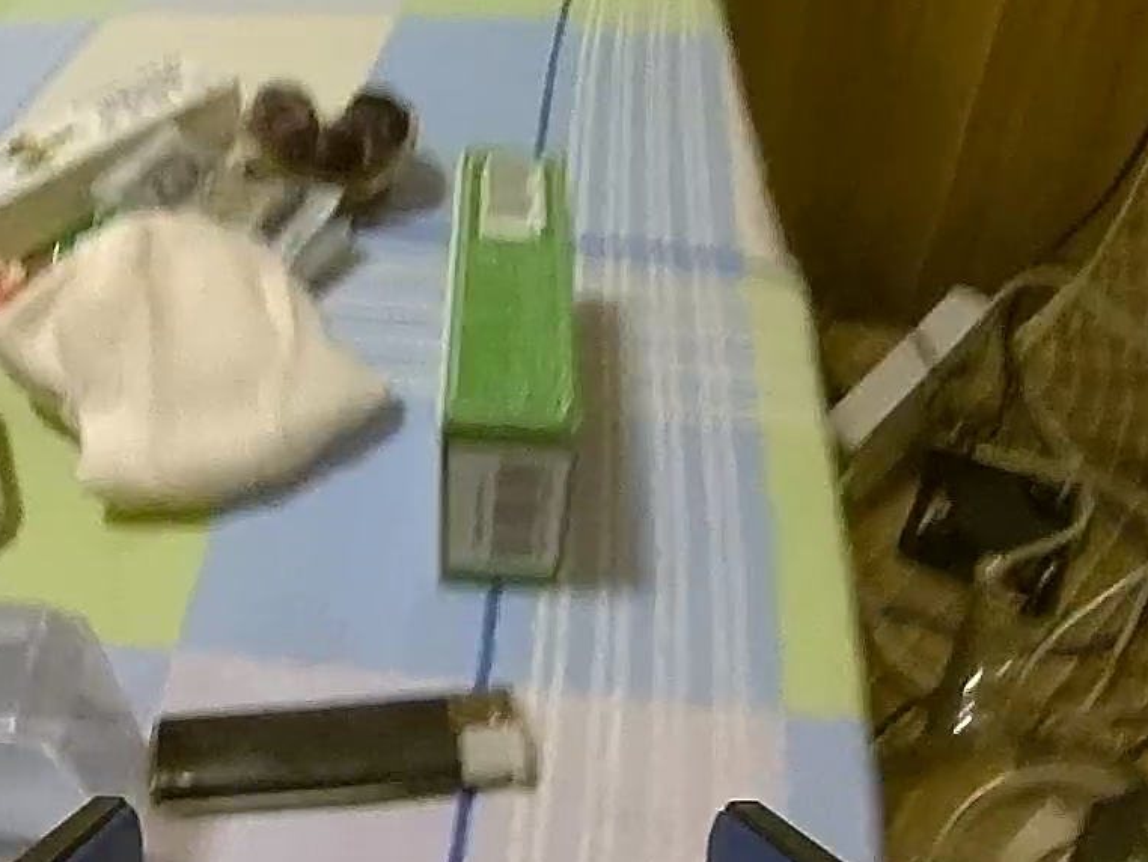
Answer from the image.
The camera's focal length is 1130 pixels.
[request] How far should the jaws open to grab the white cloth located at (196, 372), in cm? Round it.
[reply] About 8 centimetres, judging by the image.
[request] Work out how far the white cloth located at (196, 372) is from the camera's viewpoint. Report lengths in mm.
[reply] It's about 294 millimetres away.
